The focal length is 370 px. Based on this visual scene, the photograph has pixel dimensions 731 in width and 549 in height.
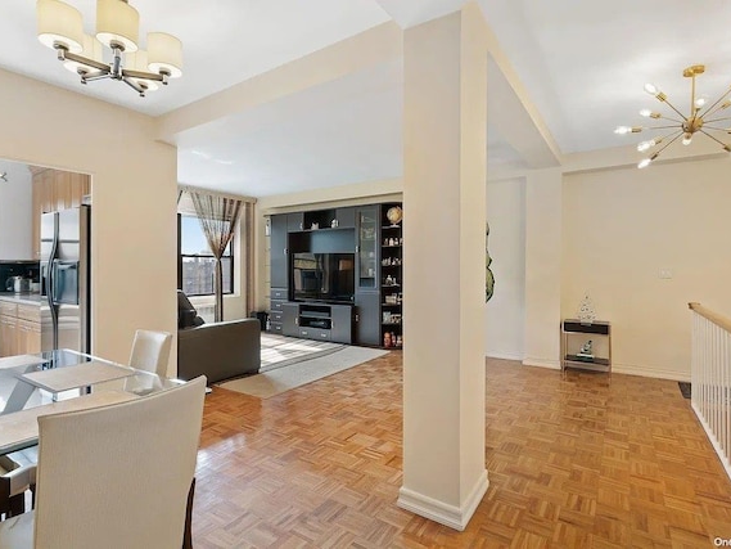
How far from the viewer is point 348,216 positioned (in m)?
6.36

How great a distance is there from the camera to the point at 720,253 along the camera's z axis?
13.0 feet

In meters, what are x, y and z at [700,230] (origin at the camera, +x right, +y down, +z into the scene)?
(3.76, -0.49, 4.05)

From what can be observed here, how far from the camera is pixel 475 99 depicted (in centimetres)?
193

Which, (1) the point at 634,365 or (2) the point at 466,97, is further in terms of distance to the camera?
(1) the point at 634,365

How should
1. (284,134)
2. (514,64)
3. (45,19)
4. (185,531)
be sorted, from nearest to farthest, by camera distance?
(185,531)
(45,19)
(514,64)
(284,134)

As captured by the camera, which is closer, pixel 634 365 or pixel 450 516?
pixel 450 516

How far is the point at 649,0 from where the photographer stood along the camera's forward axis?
193cm

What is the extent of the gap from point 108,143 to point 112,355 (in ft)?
6.06

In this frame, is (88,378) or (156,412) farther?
(88,378)

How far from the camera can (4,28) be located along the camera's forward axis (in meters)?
2.25

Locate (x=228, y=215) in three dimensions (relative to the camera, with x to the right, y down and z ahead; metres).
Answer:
(-2.60, -1.12, 7.09)

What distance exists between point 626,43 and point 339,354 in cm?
458

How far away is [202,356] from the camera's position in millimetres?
3888

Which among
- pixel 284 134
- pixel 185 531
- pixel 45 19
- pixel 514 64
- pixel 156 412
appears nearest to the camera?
pixel 156 412

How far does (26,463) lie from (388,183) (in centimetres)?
532

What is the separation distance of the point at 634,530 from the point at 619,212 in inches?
150

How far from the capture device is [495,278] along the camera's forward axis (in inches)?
208

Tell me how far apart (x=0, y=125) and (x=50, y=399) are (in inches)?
93.5

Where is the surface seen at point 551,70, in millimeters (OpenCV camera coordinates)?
(1341, -1466, 2620)

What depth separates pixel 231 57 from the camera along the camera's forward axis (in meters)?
2.53

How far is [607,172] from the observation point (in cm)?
452

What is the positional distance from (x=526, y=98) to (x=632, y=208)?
8.37 feet
